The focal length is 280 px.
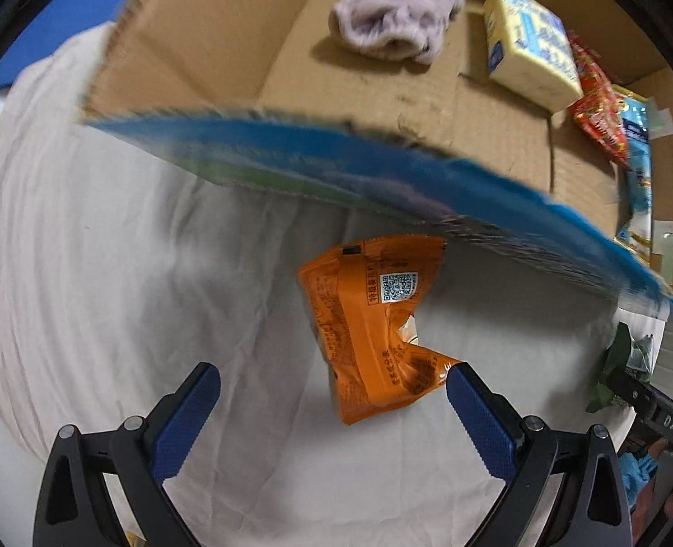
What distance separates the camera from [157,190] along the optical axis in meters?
0.138

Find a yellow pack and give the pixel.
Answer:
(531, 51)

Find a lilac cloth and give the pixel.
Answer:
(398,16)

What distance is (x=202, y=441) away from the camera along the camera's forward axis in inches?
5.66

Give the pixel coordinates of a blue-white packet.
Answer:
[638,193]

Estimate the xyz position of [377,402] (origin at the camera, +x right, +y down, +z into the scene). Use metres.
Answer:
(0.019, 0.060, 0.120)

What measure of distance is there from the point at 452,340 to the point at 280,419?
0.352 feet

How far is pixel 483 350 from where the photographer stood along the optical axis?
140 mm

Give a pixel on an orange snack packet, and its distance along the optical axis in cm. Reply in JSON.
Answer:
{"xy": [370, 324], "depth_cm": 11.8}

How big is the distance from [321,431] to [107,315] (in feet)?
0.534

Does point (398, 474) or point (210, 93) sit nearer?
point (210, 93)

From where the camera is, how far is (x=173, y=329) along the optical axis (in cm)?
14.1

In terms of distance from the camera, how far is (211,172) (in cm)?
11.3

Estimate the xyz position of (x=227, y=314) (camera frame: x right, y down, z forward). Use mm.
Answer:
(-59, 22, 141)

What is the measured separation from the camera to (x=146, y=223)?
139 mm

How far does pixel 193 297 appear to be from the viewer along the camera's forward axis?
0.141 metres

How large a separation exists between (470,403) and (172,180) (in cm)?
18.5

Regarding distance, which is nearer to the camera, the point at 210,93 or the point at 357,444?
the point at 210,93

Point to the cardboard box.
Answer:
(329, 156)

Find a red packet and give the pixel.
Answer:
(598,107)

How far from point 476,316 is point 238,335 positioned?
0.430ft

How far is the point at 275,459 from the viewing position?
0.470 ft
